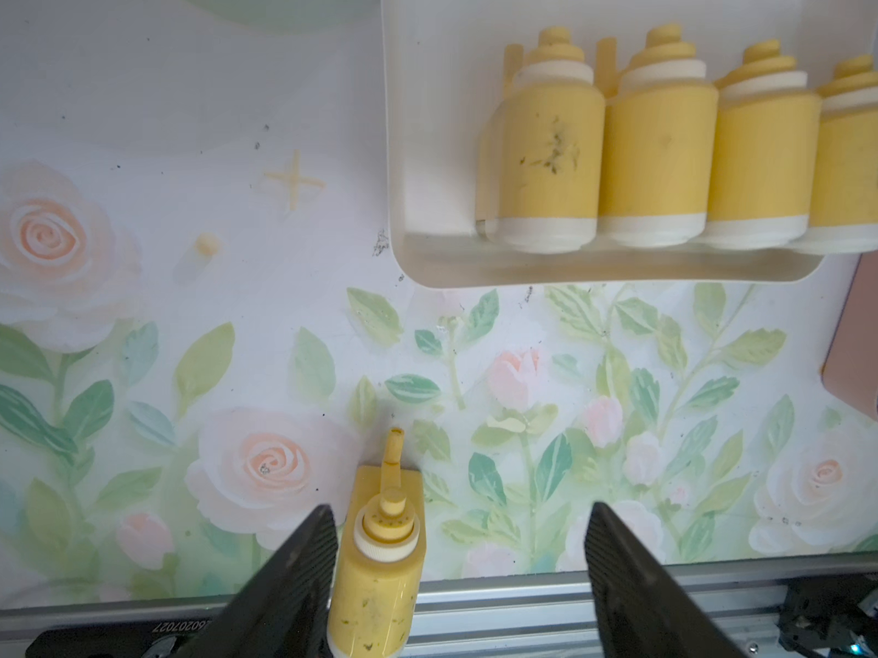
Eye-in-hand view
What move in the plane at right angles to the fingers makes the tool tip face the white tray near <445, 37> head-on? Answer in cm.
=> 1.1 centimetres to the left, 12.7 centimetres up.
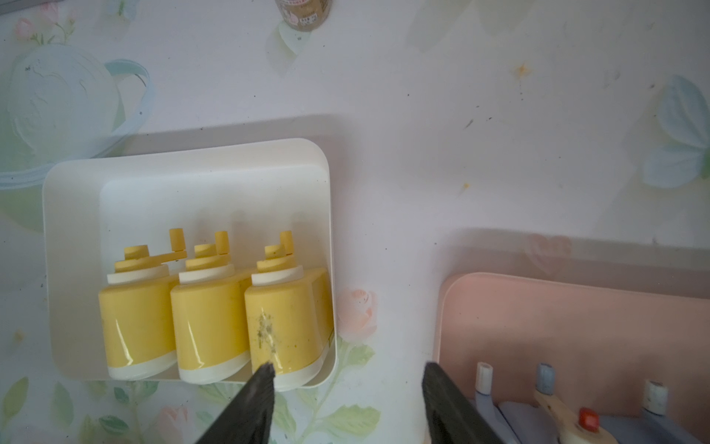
What move in the plane at right angles to the fingers makes the tool tip face the white tray near <255, 190> head-on? Answer in cm.
=> 9.4 centimetres to the left, 1.1 centimetres up.
